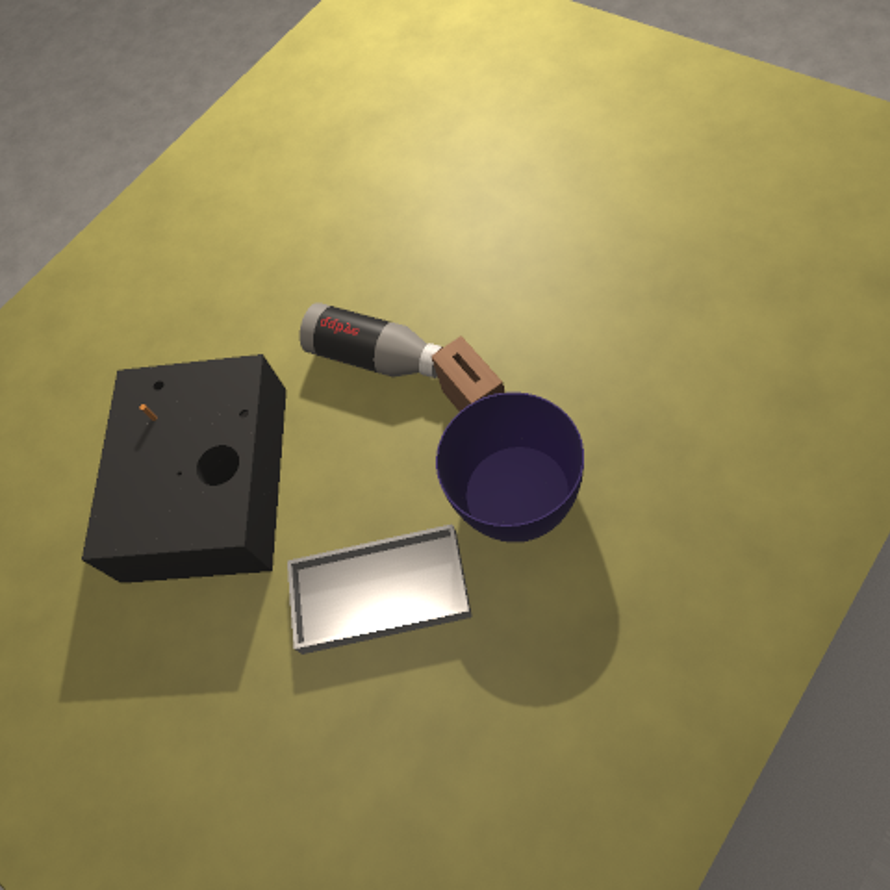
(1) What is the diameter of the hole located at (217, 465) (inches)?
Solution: 1.5 inches
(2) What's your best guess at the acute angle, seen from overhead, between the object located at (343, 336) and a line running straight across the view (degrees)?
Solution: 23°
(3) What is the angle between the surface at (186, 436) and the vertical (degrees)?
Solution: 90°
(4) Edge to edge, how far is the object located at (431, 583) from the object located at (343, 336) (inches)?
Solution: 5.7 inches
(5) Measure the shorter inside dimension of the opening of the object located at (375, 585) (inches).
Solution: 2.7 inches
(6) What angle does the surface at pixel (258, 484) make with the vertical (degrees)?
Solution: 2°
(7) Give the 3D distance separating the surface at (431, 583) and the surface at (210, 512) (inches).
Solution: 7.5 inches
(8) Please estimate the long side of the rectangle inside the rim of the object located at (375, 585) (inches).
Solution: 5.4 inches
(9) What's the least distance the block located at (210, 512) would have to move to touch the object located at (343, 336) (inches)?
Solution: 1.4 inches
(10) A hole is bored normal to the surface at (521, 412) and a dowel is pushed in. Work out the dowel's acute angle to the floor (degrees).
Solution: 7°
